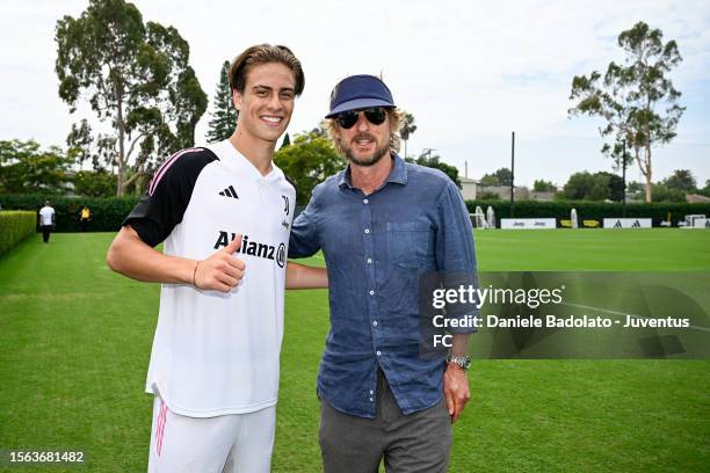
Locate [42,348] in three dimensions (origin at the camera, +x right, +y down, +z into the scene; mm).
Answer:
(-4087, 1463, 7832)

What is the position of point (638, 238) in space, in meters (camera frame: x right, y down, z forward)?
(15.04, 0.09, 31.77)

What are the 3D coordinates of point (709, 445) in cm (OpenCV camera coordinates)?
(280, 166, 474)

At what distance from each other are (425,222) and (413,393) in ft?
2.45

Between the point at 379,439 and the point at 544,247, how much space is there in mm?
22854

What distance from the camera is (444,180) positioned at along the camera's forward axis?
9.07ft

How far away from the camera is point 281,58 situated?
8.55 feet

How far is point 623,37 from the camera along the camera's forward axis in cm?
6712

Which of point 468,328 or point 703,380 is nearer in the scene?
point 468,328

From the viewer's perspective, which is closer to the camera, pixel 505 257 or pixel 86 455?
pixel 86 455

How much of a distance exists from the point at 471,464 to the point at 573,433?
115 centimetres

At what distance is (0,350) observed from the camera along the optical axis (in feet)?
25.2

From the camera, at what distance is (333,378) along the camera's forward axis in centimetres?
271

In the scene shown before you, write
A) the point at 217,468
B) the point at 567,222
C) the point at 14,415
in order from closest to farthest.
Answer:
the point at 217,468, the point at 14,415, the point at 567,222

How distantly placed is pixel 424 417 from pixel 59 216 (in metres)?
45.7

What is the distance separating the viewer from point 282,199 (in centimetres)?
269

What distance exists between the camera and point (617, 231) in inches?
1663

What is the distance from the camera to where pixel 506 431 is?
16.4 ft

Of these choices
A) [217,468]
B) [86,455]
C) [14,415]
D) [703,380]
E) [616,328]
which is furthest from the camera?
[616,328]

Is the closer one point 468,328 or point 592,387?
point 468,328

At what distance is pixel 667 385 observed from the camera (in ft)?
20.7

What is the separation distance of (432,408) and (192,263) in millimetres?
1207

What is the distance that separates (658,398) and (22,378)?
6.59 meters
